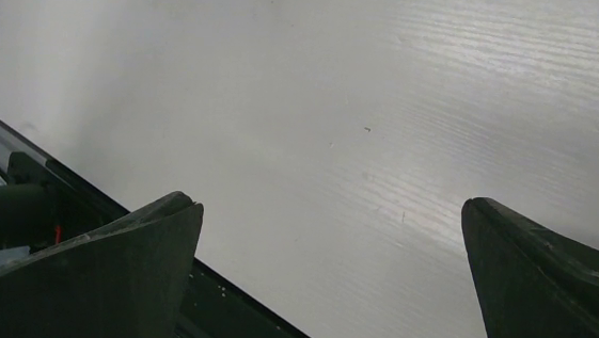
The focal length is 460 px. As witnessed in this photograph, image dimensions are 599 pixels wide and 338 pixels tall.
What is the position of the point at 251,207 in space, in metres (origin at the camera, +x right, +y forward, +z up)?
(-0.034, 0.342, -0.028)

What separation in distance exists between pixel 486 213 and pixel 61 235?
47.3cm

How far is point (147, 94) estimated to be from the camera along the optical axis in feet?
1.353

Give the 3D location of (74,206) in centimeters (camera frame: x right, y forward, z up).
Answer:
(-22.1, 47.4, -3.6)

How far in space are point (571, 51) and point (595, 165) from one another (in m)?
0.057

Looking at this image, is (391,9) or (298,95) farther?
(298,95)

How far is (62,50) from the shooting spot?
0.499 m

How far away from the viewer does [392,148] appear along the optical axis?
0.272m

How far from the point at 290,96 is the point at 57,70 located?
320mm

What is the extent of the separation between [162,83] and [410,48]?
227 millimetres

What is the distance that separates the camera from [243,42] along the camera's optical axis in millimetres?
341

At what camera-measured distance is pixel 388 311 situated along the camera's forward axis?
277mm

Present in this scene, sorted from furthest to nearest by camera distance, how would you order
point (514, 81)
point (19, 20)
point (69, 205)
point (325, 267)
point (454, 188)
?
1. point (19, 20)
2. point (69, 205)
3. point (325, 267)
4. point (454, 188)
5. point (514, 81)

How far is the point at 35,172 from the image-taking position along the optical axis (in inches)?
20.52

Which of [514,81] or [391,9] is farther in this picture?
[391,9]

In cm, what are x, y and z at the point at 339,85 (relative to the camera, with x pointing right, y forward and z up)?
(2.6, 29.3, 5.4)

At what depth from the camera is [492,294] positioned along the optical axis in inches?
4.67

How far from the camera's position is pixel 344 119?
29.1 centimetres

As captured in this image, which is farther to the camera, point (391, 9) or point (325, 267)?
point (325, 267)

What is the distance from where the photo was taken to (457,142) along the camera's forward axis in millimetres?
247

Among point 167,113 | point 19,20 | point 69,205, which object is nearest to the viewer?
point 167,113

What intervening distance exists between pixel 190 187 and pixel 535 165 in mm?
261

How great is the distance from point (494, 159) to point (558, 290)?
0.164 m
